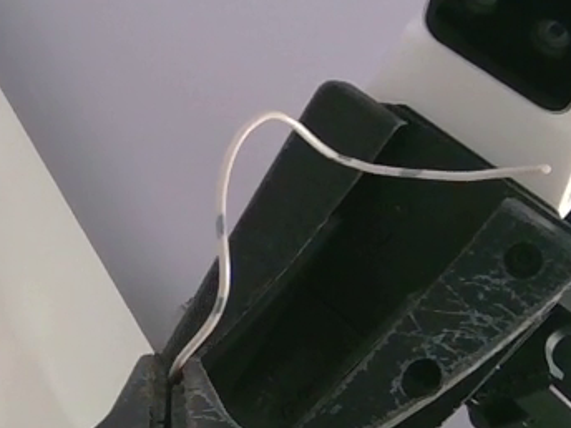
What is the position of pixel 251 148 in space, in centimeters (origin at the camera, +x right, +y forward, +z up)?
(-3.8, 74.2, 6.6)

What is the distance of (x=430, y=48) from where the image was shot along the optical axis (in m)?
0.191

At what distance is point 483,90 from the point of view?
18.6cm

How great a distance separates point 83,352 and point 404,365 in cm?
54.7

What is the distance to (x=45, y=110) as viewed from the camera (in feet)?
2.446

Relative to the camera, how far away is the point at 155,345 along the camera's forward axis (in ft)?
2.780

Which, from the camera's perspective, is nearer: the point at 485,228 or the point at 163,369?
the point at 163,369

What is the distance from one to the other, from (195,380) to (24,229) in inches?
22.01

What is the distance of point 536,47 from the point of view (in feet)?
0.559

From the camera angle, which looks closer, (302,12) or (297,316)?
(297,316)

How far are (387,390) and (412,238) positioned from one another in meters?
0.039

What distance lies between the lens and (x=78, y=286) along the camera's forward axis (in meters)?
0.687

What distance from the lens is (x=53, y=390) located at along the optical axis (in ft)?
1.939

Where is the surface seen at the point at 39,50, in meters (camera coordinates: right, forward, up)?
(-0.254, 0.721, 0.168)

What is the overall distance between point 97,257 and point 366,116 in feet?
2.001

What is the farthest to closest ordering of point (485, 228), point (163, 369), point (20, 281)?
point (20, 281), point (485, 228), point (163, 369)

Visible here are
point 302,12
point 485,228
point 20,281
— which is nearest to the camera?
point 485,228

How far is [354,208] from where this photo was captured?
7.24 inches

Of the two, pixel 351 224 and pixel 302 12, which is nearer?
pixel 351 224

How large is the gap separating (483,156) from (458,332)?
0.047m

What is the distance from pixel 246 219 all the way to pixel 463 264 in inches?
2.00

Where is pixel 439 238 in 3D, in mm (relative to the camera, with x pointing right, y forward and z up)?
(36, 178, -6)

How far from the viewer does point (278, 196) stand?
0.176 metres
